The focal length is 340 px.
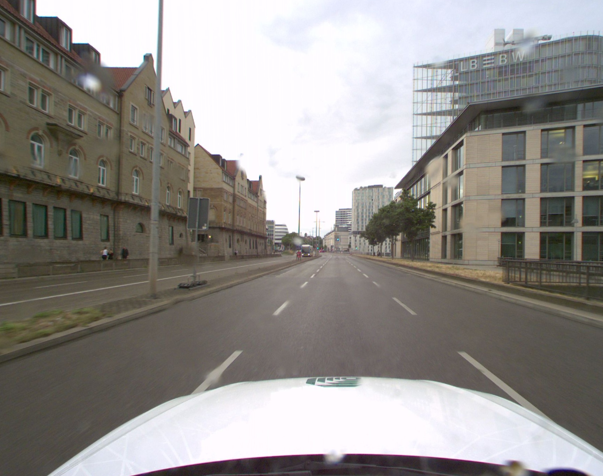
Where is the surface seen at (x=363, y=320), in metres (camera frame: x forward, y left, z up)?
(7.16, -1.36, -1.77)

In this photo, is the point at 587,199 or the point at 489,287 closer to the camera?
the point at 489,287

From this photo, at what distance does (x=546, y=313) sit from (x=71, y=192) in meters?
31.1

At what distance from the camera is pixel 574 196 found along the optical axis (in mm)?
32914

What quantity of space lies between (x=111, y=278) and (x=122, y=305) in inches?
508

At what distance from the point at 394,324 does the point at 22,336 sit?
646 centimetres

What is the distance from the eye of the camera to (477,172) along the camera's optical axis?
37.0 m

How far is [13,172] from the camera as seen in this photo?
23.5 metres

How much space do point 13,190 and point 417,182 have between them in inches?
2237

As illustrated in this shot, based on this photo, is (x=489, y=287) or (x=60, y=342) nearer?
(x=60, y=342)

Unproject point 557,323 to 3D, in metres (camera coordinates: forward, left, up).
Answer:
(6.39, -5.22, -1.71)

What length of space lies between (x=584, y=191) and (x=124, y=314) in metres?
41.5

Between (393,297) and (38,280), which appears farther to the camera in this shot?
(38,280)

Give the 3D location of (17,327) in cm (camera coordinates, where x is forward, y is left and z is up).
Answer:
(627, 491, -156)

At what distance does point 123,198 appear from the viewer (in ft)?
110

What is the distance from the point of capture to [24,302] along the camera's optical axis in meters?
10.8

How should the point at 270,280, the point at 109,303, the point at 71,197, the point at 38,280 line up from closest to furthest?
the point at 109,303
the point at 270,280
the point at 38,280
the point at 71,197

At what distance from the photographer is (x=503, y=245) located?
3577cm

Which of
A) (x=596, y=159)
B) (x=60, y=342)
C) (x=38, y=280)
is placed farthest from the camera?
(x=596, y=159)

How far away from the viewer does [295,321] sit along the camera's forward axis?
7.37 meters

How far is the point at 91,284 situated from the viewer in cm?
1720

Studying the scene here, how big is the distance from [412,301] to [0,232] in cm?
2511

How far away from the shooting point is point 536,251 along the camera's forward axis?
3393 centimetres
